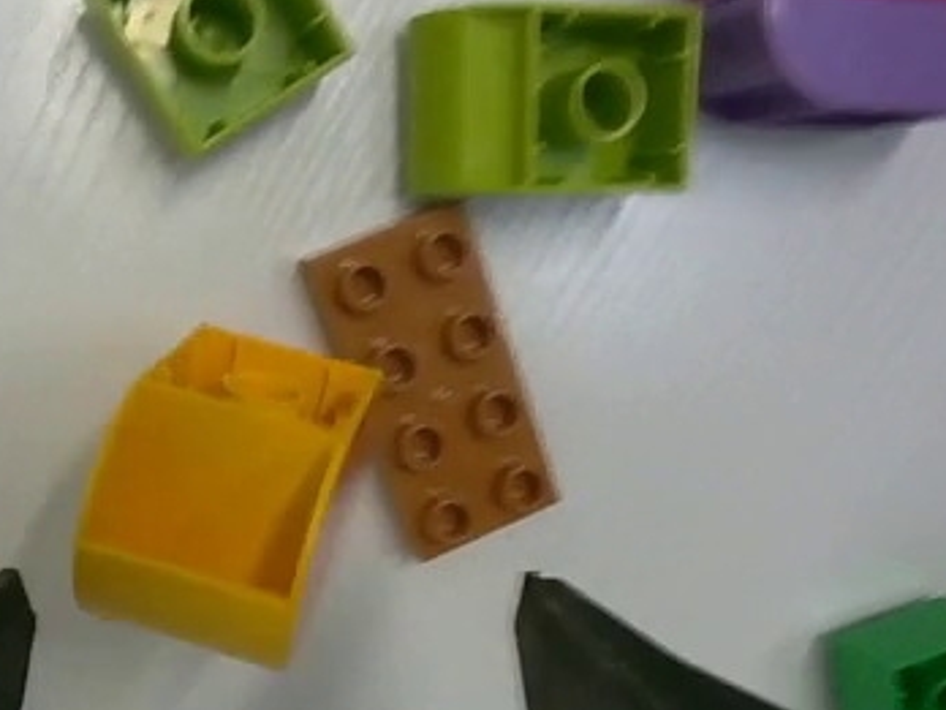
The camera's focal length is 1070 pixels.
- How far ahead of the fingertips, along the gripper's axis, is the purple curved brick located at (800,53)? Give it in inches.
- About 3.5 inches
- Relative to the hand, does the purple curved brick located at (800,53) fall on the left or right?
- Right
